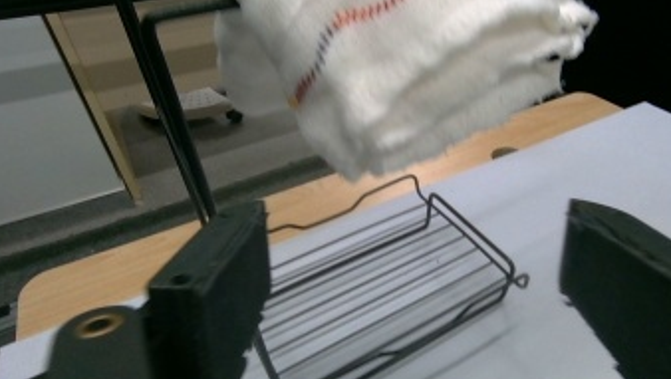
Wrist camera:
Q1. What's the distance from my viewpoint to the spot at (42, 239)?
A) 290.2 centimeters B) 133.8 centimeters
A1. B

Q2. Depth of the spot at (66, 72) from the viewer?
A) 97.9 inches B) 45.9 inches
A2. B

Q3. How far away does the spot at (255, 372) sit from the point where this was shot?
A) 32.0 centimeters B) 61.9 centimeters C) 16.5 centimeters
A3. A

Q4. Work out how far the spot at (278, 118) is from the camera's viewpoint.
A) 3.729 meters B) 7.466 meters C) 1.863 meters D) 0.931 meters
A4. C

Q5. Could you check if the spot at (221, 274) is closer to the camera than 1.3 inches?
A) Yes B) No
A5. B

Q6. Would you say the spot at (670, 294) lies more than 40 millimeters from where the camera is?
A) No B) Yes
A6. B

